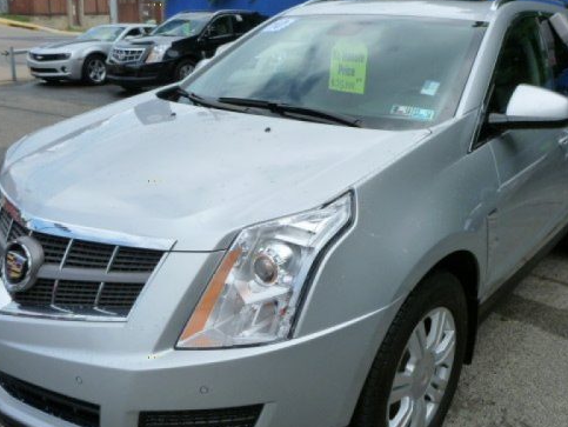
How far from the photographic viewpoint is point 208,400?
188 cm

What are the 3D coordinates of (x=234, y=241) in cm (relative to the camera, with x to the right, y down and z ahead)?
(-14, 8, 197)

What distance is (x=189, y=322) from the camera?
1.91m

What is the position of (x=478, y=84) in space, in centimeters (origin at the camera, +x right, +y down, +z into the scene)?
(83, -55, 286)

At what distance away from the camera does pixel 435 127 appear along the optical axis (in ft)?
8.61

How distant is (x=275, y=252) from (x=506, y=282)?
1.61 m

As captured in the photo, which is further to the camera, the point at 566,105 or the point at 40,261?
the point at 566,105

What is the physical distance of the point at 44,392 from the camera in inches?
80.2

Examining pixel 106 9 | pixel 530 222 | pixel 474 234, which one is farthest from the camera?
pixel 106 9

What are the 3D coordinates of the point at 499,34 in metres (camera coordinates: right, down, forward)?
(1.00, -0.83, 3.12)

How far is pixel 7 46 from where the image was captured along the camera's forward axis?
28.0m

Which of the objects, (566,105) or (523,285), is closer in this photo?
(566,105)

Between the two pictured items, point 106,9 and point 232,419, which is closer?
point 232,419

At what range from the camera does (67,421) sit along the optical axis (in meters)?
2.03

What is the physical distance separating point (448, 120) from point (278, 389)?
53.2 inches

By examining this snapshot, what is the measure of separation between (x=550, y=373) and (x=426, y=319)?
4.12ft

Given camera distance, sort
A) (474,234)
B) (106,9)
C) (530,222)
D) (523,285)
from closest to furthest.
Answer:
1. (474,234)
2. (530,222)
3. (523,285)
4. (106,9)

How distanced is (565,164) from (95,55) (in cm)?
1297

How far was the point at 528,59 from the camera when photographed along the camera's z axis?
3413 mm

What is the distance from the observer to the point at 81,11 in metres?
53.6

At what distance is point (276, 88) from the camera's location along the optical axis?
3.24 m

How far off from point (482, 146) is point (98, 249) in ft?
5.27

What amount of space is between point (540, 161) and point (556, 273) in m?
1.64
